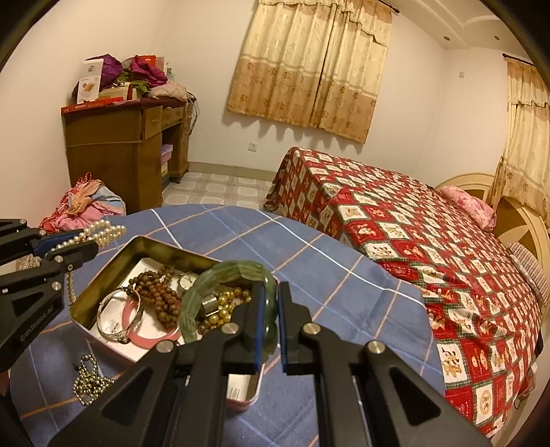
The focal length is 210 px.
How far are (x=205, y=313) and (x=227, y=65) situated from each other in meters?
2.201

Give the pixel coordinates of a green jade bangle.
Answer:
[220,278]

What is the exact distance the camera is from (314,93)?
1.714 meters

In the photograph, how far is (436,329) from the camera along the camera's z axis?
0.258 meters

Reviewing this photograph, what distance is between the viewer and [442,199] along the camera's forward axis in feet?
4.361

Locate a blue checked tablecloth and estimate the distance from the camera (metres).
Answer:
(309, 248), 0.374 metres

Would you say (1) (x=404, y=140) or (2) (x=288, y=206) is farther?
(1) (x=404, y=140)

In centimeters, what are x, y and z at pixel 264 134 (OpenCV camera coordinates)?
(-3.7, -104.3, 202.9)

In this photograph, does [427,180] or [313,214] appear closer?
[313,214]

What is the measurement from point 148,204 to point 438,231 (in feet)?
5.113

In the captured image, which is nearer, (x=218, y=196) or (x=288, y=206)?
(x=288, y=206)

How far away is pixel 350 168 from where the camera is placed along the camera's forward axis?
43.55 inches

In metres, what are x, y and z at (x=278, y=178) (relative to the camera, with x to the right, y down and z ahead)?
(0.073, -0.397, 1.470)

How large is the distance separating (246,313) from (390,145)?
9.068 ft

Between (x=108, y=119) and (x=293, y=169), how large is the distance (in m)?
1.094

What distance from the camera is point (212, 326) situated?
0.696ft

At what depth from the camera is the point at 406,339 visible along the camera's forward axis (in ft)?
0.736

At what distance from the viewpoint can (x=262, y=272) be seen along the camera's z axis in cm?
12.4

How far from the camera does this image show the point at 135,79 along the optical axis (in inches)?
35.16
